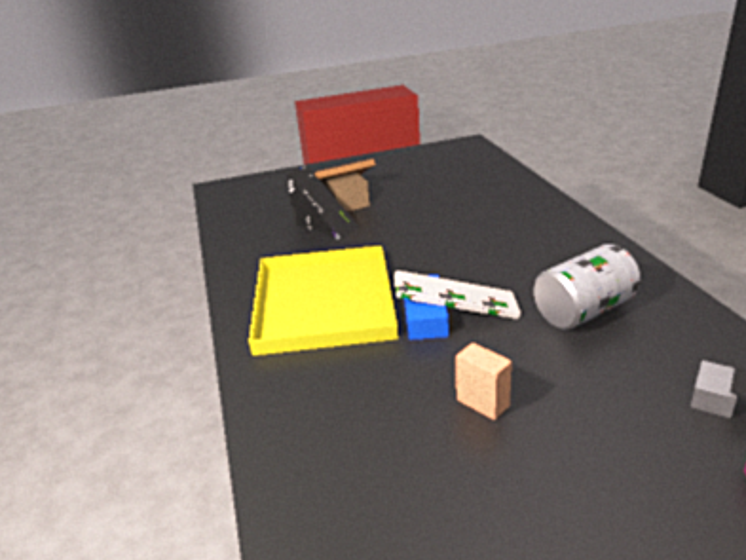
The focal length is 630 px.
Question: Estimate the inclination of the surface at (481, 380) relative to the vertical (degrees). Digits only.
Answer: 1

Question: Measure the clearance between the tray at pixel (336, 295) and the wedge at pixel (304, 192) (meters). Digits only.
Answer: 0.08

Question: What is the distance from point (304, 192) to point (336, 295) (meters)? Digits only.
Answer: 0.23

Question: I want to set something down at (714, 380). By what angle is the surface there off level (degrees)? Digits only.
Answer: 1

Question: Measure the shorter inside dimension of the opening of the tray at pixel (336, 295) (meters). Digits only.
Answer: 0.17

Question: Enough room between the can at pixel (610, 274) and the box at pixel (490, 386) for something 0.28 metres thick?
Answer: Nope

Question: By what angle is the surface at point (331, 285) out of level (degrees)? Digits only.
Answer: 0

